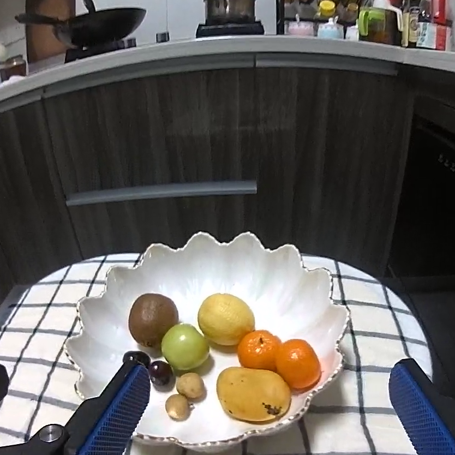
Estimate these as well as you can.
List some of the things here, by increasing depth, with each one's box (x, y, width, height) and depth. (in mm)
yellow mango: [217, 367, 74, 56], 271 mm
orange tangerine: [276, 339, 45, 52], 283 mm
small beige longan: [165, 394, 25, 27], 283 mm
small beige longan: [176, 373, 30, 27], 298 mm
green apple: [161, 324, 48, 48], 314 mm
orange tangerine: [237, 330, 45, 41], 316 mm
yellow lemon: [197, 294, 58, 52], 335 mm
brown kiwi: [128, 294, 51, 54], 337 mm
white scalloped bowl: [65, 233, 283, 218], 395 mm

